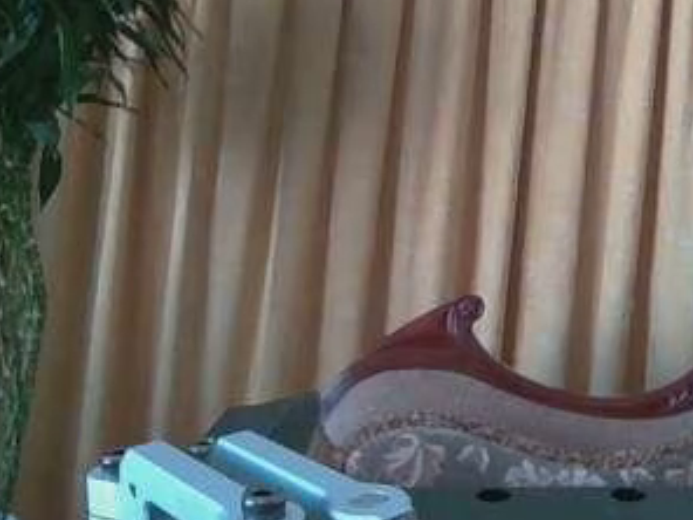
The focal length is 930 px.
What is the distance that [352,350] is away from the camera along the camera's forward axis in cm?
255.8

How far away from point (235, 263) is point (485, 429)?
109.1cm

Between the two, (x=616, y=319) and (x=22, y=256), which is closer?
(x=22, y=256)

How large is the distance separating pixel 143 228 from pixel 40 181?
19.34 inches

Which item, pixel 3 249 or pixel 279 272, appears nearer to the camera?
pixel 3 249

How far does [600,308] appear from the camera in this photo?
2.423 metres

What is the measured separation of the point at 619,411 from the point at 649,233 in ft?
2.299

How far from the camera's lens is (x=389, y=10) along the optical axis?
252.1cm

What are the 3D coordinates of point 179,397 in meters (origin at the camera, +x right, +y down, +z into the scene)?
(-0.445, 0.369, 2.649)

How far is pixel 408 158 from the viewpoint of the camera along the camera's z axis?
2533 mm

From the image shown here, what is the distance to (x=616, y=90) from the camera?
2392mm

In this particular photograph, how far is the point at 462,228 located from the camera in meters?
2.509

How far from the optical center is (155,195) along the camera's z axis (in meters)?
2.667

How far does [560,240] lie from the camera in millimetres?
2419

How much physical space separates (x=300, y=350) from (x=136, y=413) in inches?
18.79

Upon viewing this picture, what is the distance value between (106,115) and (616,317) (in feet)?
4.944

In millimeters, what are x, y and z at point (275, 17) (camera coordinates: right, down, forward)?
(-195, -674, 2582)

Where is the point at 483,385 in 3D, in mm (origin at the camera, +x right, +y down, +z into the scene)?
(287, 260, 1926)

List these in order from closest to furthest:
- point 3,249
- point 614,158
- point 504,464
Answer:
point 504,464 → point 3,249 → point 614,158

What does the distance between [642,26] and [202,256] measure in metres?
1.360

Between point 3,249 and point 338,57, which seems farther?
point 338,57

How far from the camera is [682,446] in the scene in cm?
169.0

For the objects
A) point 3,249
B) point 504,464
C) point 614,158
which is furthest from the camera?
point 614,158
